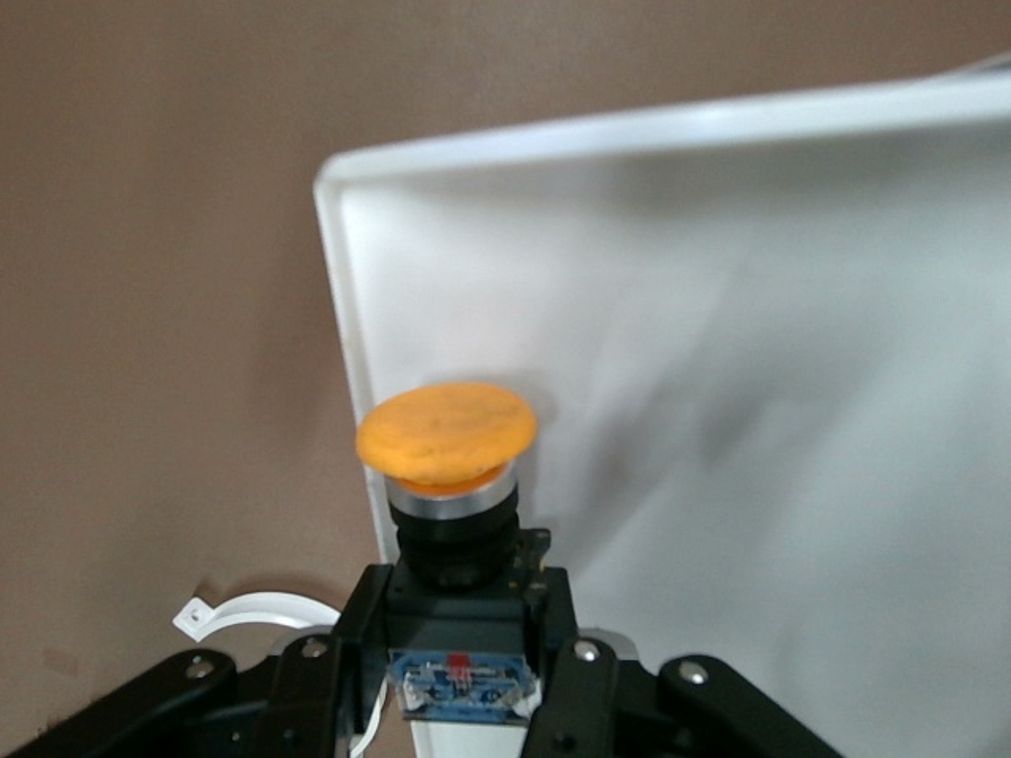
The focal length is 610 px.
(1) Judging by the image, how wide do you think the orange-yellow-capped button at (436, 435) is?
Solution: My estimate is 3.3 centimeters.
